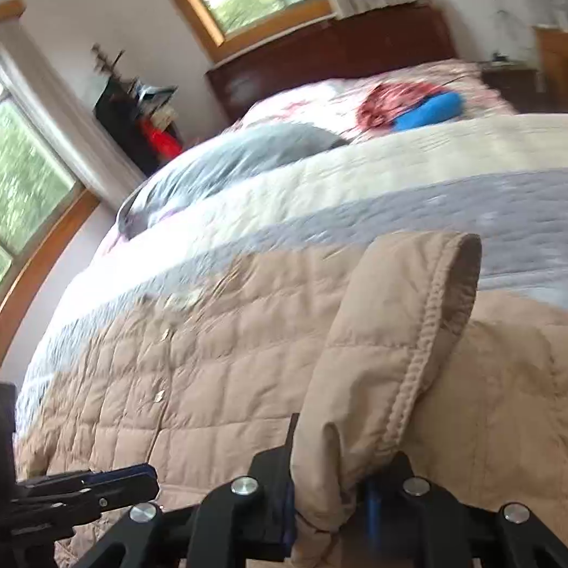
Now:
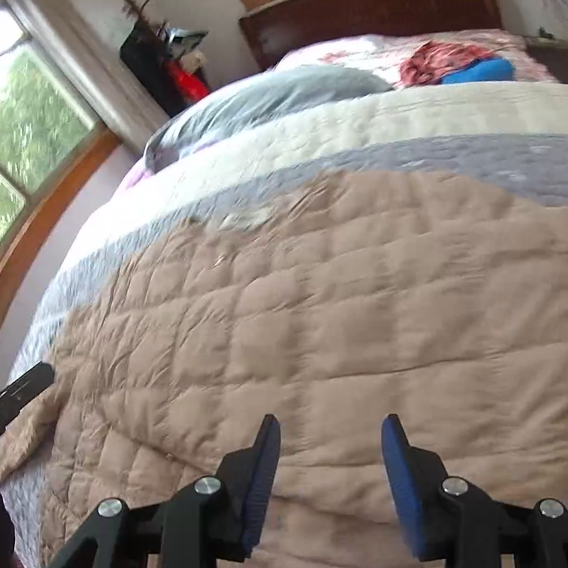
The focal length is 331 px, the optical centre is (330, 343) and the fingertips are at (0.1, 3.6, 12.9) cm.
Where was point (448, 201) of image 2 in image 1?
[329, 276]
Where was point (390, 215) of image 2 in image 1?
[282, 294]
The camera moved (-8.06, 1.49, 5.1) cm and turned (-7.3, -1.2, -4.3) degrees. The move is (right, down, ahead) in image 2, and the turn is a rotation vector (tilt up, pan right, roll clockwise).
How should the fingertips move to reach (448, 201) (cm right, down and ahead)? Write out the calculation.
Match in image 1: (329, 276)
Lens distortion: too large to triangulate
Estimated depth ≈ 24.8 cm
Right of the camera ≈ 10.0 cm
Down from the camera ≈ -12.0 cm
Offset = (right, down, depth) − fingertips = (10.0, -12.0, 24.8) − (0.1, 3.6, 12.9) = (9.9, -15.6, 11.9) cm
Between the fingers? no
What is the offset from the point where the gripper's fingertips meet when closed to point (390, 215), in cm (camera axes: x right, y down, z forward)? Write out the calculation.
Match in image 1: (282, 294)
Lens distortion: small
With the camera's turn undone = (282, 294) rotated by (7.3, 1.2, 4.3) degrees = (293, 247)
Disparity in x = 293 − 390 = -97 px
Pixels from centre = 293 − 330 = -37 px
Depth = (focal length × move right − pixels from centre × move ahead) ÷ disparity = (331 × (-8.06) − (-37) × 5.1) ÷ (-97) = (-2667.86 − (-188.7)) ÷ (-97) = -2479.16 ÷ (-97) = 25.6 cm
Right of the camera ≈ 4.9 cm
Down from the camera ≈ -10.5 cm
Offset = (right, down, depth) − fingertips = (4.9, -10.5, 25.6) − (0.1, 3.6, 12.9) = (4.8, -14.1, 12.7) cm
Between the fingers? no
